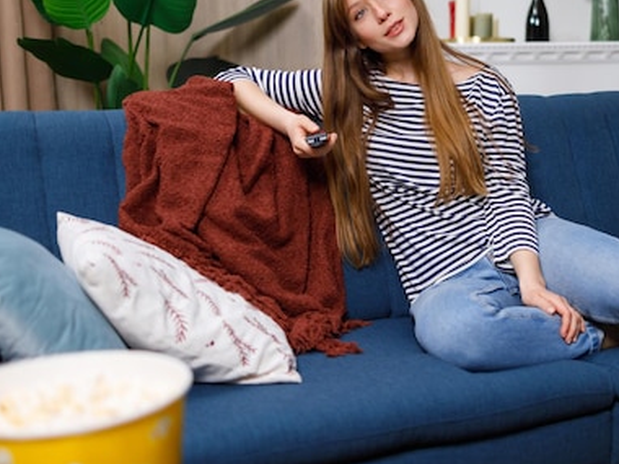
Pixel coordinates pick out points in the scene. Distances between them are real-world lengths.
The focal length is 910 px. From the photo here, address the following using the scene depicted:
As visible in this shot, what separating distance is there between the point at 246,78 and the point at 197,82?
0.10 meters

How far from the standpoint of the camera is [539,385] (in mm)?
1406

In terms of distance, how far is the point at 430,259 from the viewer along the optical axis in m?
1.75

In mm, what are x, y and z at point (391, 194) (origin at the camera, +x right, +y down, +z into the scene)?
(162, -74, 1784)

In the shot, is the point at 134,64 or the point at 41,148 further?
the point at 134,64

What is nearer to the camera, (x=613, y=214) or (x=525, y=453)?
(x=525, y=453)

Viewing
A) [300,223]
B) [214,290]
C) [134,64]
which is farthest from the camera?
[134,64]

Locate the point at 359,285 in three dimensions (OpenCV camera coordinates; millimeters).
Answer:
(99, 107, 1812)

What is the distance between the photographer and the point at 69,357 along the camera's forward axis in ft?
2.34

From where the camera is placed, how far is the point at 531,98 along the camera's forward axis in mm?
2088

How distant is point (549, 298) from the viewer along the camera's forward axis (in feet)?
5.06

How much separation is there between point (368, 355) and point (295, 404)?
267mm

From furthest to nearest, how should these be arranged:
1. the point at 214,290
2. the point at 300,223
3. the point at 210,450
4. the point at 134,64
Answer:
the point at 134,64, the point at 300,223, the point at 214,290, the point at 210,450

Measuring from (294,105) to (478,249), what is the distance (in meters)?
0.47

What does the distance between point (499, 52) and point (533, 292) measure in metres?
2.08

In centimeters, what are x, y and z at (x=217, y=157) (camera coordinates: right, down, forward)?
(-16, -14, 165)

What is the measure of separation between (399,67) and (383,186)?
0.27 m

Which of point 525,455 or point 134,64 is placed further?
point 134,64

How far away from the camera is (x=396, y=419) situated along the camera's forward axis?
1316 millimetres

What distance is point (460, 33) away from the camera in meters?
3.52

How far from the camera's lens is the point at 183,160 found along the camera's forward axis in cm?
163

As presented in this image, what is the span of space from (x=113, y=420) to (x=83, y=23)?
2602 millimetres

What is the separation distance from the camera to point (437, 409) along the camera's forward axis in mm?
1340
